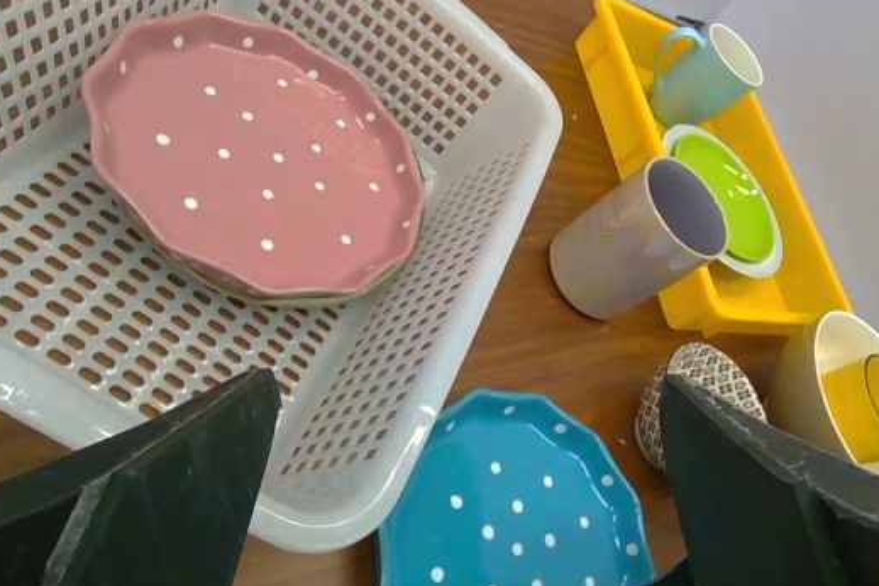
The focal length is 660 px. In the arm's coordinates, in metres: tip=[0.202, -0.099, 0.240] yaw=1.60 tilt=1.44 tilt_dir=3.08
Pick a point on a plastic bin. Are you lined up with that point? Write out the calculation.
Plastic bin: pixel (82, 334)
Spot straight below the gripper: (284, 505)
Offset right in the picture ≈ -0.083 m
Offset up in the picture ≈ 0.088 m
Picture right, in the arm's axes = (cos(yaw), sin(yaw)) = (cos(1.60), sin(1.60)) = (-0.029, 1.000)
Picture up, in the arm's axes = (-sin(yaw), cos(yaw)) = (-1.000, -0.029)
Move = offset right × picture right + offset up × picture up = -0.083 × (-0.029, 1.000) + 0.088 × (-1.000, -0.029) = (-0.086, -0.086) m
New position = tip + move = (0.202, -0.099) + (-0.086, -0.086) = (0.116, -0.185) m
Distance to move = √((-0.086)² + (-0.086)²) = 0.122 m
Lined up (within 0.02 m)? 0.122 ≥ 0.02, so no
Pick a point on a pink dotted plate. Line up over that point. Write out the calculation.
Pink dotted plate: pixel (244, 148)
Spot straight below the gripper: (284, 505)
Offset right in the picture ≈ -0.039 m
Offset up in the picture ≈ 0.211 m
Picture right, in the arm's axes = (cos(yaw), sin(yaw)) = (cos(1.60), sin(1.60)) = (-0.029, 1.000)
Picture up, in the arm's axes = (-sin(yaw), cos(yaw)) = (-1.000, -0.029)
Move = offset right × picture right + offset up × picture up = -0.039 × (-0.029, 1.000) + 0.211 × (-1.000, -0.029) = (-0.210, -0.045) m
New position = tip + move = (0.202, -0.099) + (-0.210, -0.045) = (-0.008, -0.144) m
Distance to move = √((-0.210)² + (-0.045)²) = 0.215 m
Lined up already (within 0.02 m)? 0.215 ≥ 0.02, so no
